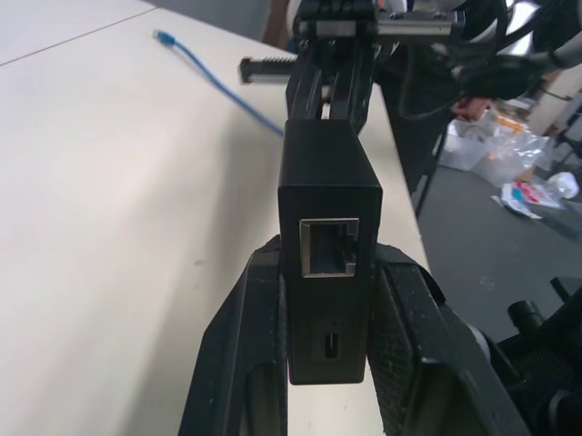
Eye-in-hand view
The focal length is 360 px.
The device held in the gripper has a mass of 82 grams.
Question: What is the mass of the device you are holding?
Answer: The device I am holding has a mass of 82 grams.

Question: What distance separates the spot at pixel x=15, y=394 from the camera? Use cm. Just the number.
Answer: 13.6

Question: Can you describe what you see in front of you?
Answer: My gripper is holding a black rectangular device with a square port on its end, above a pale tabletop. A blue cable lies on the table farther back, near some black robotic equipment. On the right, there is a grey floor with clear plastic bags and other clutter.

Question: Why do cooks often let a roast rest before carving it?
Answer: Resting helps the meat hold on to more of its juices when it is cut.

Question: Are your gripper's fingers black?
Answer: Yes, my gripper's fingers are black.

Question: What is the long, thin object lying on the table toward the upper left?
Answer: A blue cable

